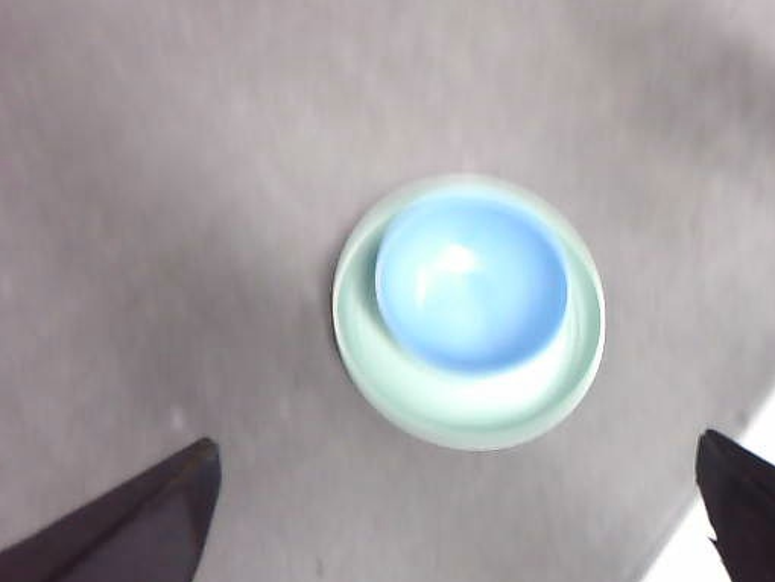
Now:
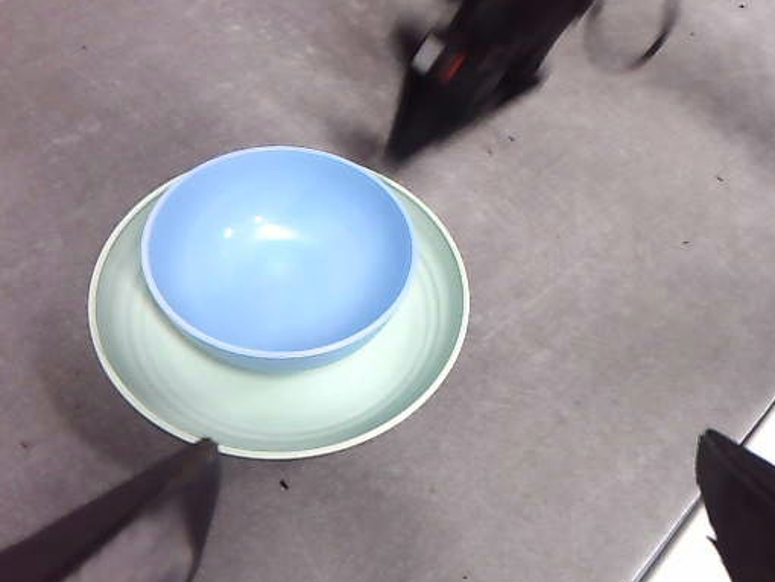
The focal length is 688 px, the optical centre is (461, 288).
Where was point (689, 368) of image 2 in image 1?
[651, 430]
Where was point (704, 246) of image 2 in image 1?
[673, 304]
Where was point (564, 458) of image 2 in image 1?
[541, 522]
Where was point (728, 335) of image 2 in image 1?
[688, 394]
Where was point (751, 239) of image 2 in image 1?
[717, 292]
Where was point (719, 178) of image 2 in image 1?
[693, 228]
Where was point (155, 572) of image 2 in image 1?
on the gripper
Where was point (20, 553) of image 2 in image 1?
on the gripper
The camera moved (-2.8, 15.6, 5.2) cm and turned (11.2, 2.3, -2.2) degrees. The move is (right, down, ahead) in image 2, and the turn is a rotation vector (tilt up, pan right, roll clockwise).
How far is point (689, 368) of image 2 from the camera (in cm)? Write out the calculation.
Match in image 1: (651, 430)
Lens distortion: small
With the camera's turn undone = (651, 430) rotated by (-11.2, -2.3, 2.2) degrees = (624, 583)
Parallax in y = 583 − 368 = 215 px
Pixels from centre = 583 − 288 = 295 px
Depth = (focal length × move down − pixels from centre × move ahead) / parallax = (688 × 15.6 − 295 × 5.2) / 215 = (10732.8 − 1534) / 215 = 9198.8 / 215 = 42.8 cm
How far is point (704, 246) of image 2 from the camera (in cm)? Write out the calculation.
Match in image 1: (673, 304)
Lens distortion: small
With the camera's turn undone = (673, 304) rotated by (-11.2, -2.3, 2.2) degrees = (645, 448)
Parallax in y = 448 − 246 = 202 px
Pixels from centre = 448 − 288 = 160 px
Depth = (focal length × move down − pixels from centre × move ahead) / parallax = (688 × 15.6 − 160 × 5.2) / 202 = (10732.8 − 832) / 202 = 9900.8 / 202 = 49.0 cm
